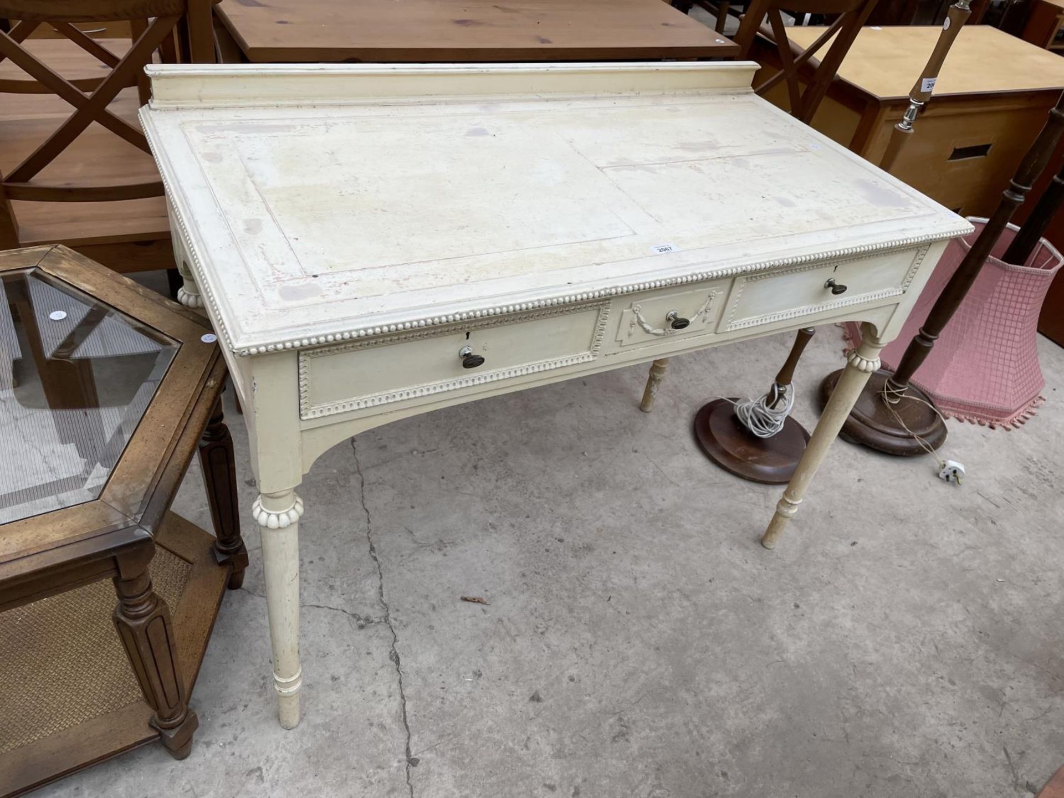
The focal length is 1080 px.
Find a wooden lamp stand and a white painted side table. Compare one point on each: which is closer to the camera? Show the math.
Wooden lamp stand: at (749, 445), depth ≈ 251.7 cm
White painted side table: at (505, 248), depth ≈ 152.8 cm
Comparison: 152.8 < 251.7
Closer: white painted side table
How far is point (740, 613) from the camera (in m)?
2.135
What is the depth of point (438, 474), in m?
2.345
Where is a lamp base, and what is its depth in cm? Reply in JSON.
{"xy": [885, 421], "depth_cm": 265.5}
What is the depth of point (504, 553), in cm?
217.9
